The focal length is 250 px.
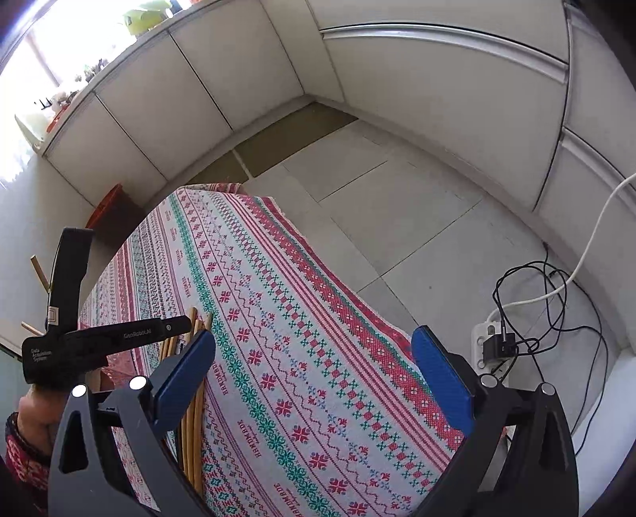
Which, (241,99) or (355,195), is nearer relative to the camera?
(355,195)

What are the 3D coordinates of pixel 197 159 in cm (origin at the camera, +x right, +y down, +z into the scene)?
(-57.2, -50.8, 103.4)

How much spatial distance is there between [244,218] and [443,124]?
0.51m

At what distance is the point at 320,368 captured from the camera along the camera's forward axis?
0.642 ft

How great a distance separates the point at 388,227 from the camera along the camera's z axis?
0.56m

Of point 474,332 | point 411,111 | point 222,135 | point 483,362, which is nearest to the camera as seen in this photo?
point 483,362

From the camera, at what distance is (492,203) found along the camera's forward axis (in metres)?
0.49

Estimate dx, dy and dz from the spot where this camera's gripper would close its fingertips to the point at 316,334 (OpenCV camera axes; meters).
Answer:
(0.001, 0.027, 0.083)

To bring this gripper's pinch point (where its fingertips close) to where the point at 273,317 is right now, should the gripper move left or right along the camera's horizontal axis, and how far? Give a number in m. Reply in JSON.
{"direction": "left", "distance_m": 0.042}

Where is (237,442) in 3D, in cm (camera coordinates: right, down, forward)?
(-7.4, 17.1, 18.0)

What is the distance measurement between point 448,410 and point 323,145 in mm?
918

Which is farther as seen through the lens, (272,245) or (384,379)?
(272,245)

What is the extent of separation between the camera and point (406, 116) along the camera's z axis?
57.0 cm

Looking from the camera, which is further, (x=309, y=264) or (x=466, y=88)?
(x=466, y=88)

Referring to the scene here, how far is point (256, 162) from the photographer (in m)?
0.95

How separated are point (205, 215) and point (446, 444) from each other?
1.467 ft

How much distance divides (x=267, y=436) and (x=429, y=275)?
0.42 meters

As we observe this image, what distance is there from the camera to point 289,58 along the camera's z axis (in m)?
0.85

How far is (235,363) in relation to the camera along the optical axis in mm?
225

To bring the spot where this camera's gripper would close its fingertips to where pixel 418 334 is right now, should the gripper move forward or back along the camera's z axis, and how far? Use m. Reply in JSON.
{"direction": "back", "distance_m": 0.028}

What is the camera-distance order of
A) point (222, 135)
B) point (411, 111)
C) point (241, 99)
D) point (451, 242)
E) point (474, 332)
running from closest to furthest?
point (474, 332), point (451, 242), point (411, 111), point (241, 99), point (222, 135)

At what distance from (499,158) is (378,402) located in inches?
20.05

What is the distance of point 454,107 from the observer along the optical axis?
0.39m

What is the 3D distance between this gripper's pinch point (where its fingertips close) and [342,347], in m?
0.08

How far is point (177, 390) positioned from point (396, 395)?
157mm

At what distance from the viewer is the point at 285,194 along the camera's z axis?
2.490 feet

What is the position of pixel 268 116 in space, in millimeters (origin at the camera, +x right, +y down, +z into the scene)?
(-228, -726, 1047)
